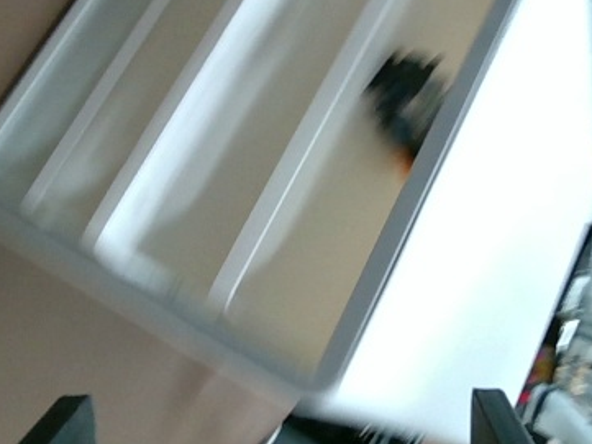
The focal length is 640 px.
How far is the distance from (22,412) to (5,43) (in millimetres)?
276

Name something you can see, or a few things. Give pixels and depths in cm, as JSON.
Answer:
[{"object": "button", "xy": [405, 100], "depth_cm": 32.1}]

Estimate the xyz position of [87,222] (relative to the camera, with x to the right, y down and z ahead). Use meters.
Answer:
(-0.105, -0.001, 0.328)

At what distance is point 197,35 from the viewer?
35.2 centimetres

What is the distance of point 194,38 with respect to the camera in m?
0.352

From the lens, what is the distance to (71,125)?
1.165ft

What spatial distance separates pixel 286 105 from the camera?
0.328 m

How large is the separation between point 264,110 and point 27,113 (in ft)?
0.527

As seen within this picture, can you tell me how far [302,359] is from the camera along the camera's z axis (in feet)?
0.838

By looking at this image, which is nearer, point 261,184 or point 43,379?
point 261,184

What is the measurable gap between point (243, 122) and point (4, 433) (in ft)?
1.046

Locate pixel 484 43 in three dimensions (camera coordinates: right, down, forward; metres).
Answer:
(0.082, -0.077, 0.265)

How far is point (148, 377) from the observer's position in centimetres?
60.4

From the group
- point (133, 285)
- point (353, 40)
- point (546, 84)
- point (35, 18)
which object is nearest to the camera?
point (133, 285)

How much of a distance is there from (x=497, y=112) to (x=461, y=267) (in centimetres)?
8.1

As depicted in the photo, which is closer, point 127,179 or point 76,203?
point 127,179

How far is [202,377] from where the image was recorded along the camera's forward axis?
67.2cm

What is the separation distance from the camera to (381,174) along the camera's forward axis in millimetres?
317
